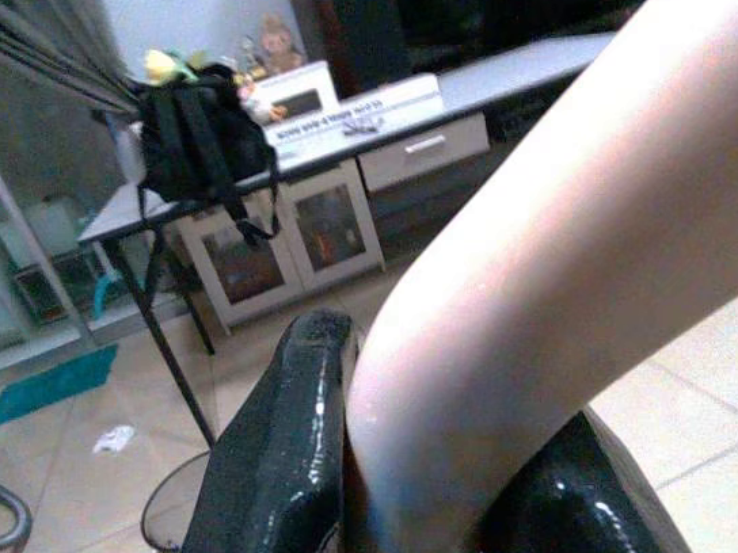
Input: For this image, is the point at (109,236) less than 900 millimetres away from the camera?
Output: No.
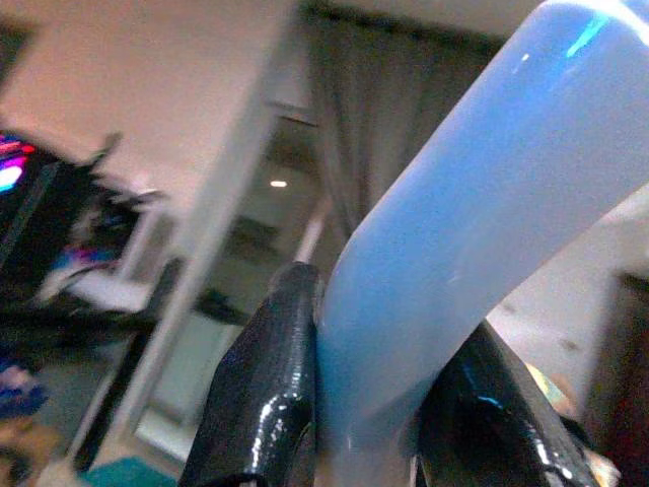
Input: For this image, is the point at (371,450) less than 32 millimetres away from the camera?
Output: No.
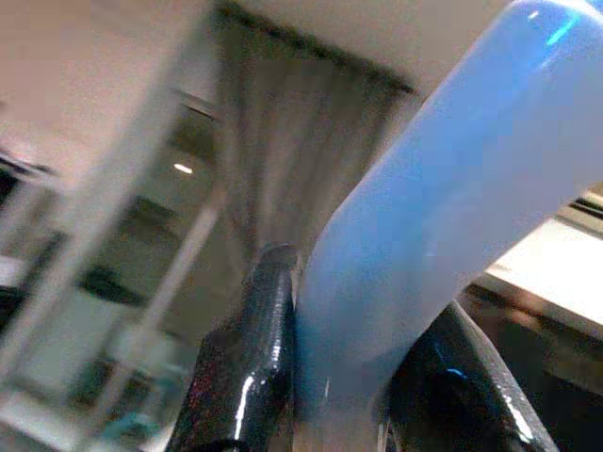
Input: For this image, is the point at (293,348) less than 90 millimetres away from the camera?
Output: Yes.
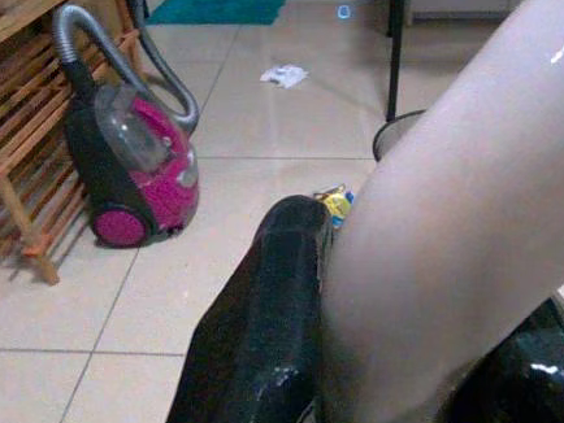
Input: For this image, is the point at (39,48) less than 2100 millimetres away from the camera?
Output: Yes.
